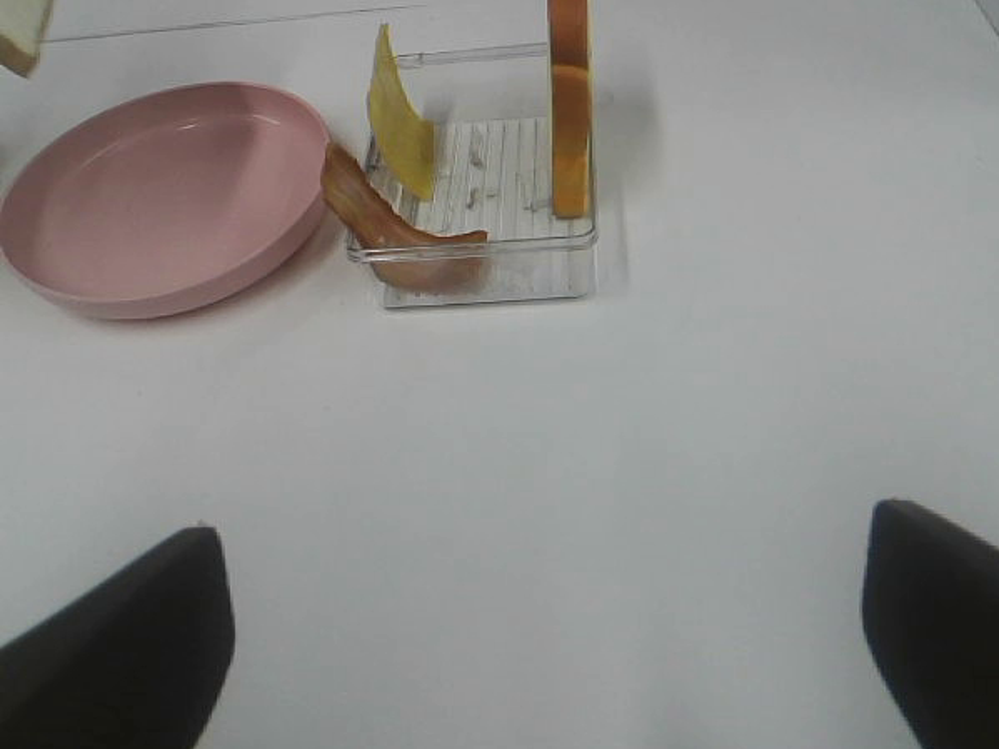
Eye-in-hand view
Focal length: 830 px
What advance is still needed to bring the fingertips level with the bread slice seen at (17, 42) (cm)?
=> The fingertips would draw even with the bread slice seen at (17, 42) after a forward move of 32.6 cm.
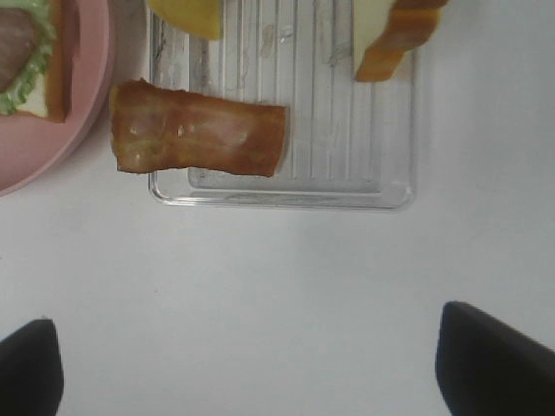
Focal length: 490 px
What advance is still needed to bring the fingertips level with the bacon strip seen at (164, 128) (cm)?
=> The fingertips would draw even with the bacon strip seen at (164, 128) after a forward move of 15.2 cm.
